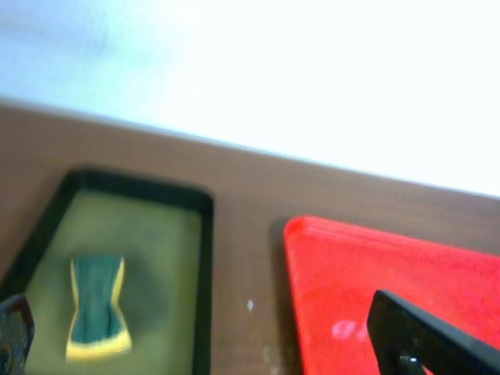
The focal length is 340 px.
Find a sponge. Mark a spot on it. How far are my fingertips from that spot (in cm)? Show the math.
Where the fingertips would meet: pixel (199, 311), depth ~ 9.5 cm
Sponge: pixel (100, 338), depth ~ 28.5 cm
Ahead = object depth - fingertip depth = 28.5 - 9.5 = 19.0 cm
Right of the fingertips ~ -8.5 cm
Down from the fingertips ~ 9.0 cm
Straight-line distance = sqrt(ahead**2 + right**2 + down**2) = sqrt(19.0**2 + (-8.5)**2 + 9.0**2) = 22.7 cm
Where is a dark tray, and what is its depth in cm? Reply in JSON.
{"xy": [186, 198], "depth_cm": 46.0}
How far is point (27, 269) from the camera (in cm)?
33.3
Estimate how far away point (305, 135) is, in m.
0.624
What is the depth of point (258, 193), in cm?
54.1
